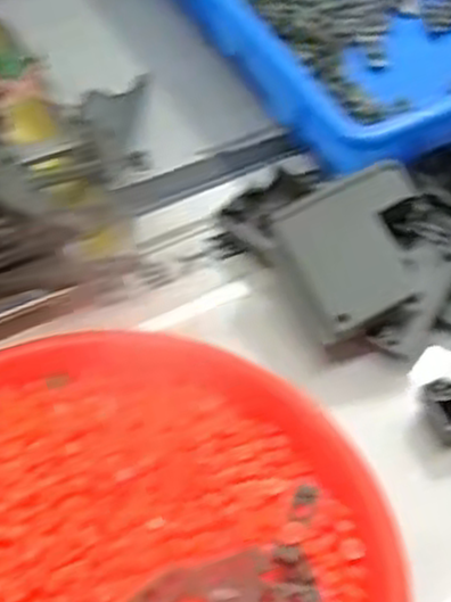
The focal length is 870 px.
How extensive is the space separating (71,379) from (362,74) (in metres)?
0.31

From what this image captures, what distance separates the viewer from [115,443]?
0.40m

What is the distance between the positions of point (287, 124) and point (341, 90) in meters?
0.05

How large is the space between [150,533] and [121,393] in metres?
0.07

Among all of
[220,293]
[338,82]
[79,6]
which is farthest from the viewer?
[79,6]

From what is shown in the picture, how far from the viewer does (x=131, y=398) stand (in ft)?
1.37

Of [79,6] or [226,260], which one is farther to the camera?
[79,6]

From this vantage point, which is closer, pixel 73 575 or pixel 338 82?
pixel 73 575

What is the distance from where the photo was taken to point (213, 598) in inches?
14.12

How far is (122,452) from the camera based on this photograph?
0.40 meters

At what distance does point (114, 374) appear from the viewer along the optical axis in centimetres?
42.9

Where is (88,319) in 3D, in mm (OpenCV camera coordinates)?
(-74, 10, 480)

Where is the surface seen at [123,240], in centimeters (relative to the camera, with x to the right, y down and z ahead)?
(-5.7, -3.4, 49.7)

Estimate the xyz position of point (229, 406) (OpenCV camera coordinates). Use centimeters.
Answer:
(0.2, 5.1, 41.5)

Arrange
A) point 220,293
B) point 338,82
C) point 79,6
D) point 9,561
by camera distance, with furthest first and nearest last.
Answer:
1. point 79,6
2. point 338,82
3. point 220,293
4. point 9,561

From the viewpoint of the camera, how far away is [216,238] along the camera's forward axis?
19.90 inches

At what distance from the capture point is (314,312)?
461mm

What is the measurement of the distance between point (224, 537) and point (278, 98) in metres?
0.29

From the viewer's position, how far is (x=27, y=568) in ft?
1.18

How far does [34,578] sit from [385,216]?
0.806ft

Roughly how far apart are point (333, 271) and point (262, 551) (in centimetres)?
15.7

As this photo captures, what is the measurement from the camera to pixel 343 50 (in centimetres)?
60.9
